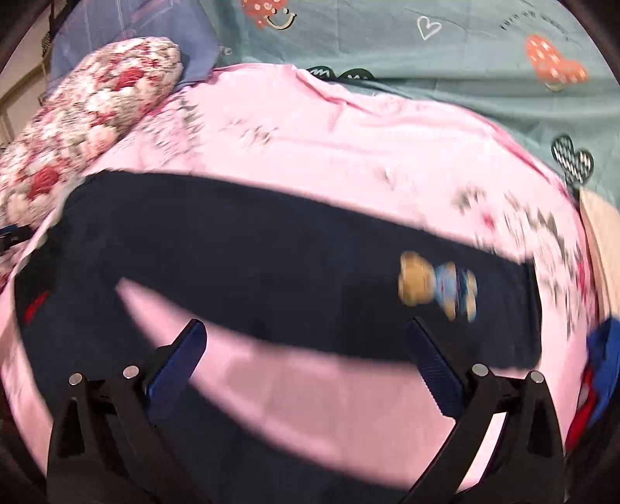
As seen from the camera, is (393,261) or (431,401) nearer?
(431,401)

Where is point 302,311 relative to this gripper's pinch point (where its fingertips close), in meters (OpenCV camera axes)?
(-0.004, 0.007, 0.043)

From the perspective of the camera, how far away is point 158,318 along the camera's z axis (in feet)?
0.55

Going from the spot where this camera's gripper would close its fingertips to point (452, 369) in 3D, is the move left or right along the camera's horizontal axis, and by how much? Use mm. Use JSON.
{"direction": "right", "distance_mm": 52}

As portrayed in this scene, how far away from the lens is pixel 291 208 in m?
0.23

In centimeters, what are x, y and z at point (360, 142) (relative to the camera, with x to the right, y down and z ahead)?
(7.1, -14.5, 28.4)

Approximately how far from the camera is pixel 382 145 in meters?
0.28

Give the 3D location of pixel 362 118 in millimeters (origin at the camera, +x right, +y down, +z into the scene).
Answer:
(84, -201, 310)

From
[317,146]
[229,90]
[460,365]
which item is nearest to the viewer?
[460,365]

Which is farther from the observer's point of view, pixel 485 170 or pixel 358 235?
pixel 485 170

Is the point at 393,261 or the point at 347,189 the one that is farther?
the point at 347,189

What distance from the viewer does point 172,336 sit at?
161mm

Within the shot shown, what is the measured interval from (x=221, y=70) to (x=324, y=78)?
257 millimetres

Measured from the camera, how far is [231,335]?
0.17m

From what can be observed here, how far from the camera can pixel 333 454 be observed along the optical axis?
0.12 metres

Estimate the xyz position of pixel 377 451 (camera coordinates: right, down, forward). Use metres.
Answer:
(0.050, 0.140, 0.119)

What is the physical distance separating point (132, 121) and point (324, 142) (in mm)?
447

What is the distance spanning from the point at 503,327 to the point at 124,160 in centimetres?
57.9

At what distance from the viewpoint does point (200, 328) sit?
0.10 metres

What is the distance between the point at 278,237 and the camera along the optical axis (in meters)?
0.21

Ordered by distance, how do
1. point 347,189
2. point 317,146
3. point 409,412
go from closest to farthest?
point 409,412 → point 347,189 → point 317,146

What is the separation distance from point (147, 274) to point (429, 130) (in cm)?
41.5

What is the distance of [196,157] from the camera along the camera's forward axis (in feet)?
0.93

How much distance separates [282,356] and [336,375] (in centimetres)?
4.2

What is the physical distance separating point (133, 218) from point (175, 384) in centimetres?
21.9

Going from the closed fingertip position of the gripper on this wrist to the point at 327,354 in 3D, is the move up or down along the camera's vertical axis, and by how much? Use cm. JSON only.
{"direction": "down", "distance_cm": 3.8}

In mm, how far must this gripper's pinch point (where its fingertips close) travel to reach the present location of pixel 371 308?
67
